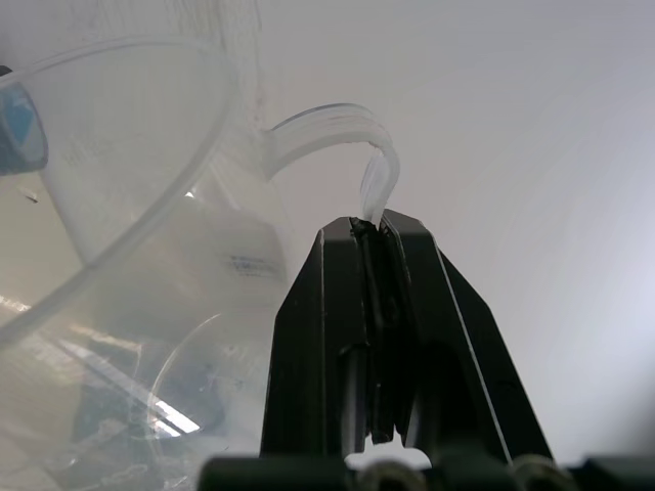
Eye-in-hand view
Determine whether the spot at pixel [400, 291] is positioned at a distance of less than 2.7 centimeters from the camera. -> no
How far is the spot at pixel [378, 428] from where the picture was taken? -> roughly 6.8 centimeters
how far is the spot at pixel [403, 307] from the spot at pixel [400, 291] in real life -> roughly 0.3 centimeters
